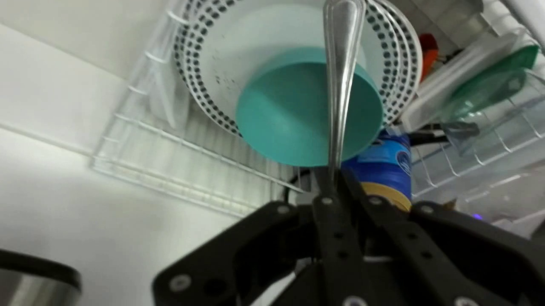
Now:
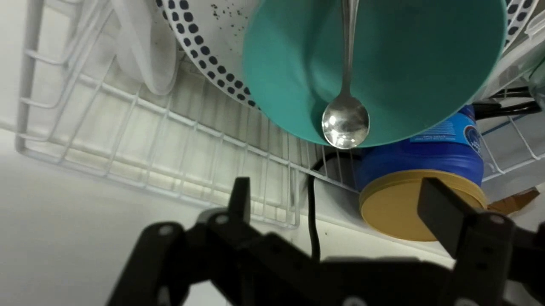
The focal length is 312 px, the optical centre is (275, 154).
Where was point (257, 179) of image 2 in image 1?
[245, 189]
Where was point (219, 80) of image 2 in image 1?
[218, 120]
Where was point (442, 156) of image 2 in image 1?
[379, 173]
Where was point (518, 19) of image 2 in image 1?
[410, 85]
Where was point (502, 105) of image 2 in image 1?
[435, 135]
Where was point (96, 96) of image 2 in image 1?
[133, 130]
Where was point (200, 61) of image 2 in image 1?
[206, 108]
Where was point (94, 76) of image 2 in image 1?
[133, 116]
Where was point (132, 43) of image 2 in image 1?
[164, 99]
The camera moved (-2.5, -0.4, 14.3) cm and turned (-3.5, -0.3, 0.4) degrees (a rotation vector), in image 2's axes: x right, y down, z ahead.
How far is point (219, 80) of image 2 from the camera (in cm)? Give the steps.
In image 1: (218, 120)
Lens distortion: small
With the camera's turn undone = (218, 120) rotated by (3.5, 0.3, -0.4) degrees = (219, 101)
Shift in y = 101 - 80 = 21 px
Pixels from centre = 101 - 154 = -53 px
Depth = (focal length * move down - pixels from centre * move ahead) / shift = (312 * (-0.4) - (-53) * 14.3) / 21 = (-124.8 - (-757.9)) / 21 = 633.1 / 21 = 30.1 cm
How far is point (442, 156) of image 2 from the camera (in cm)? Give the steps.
In image 1: (379, 173)
Lens distortion: small
With the camera's turn undone = (379, 173) rotated by (3.5, 0.3, -0.4) degrees = (381, 153)
Shift in x = 381 - 442 = -61 px
Pixels from centre = 381 - 275 = 106 px
Depth = (focal length * move right - pixels from centre * move ahead) / shift = (312 * (-2.5) - 106 * 14.3) / (-61) = (-780 - 1515.8) / (-61) = -2295.8 / (-61) = 37.6 cm
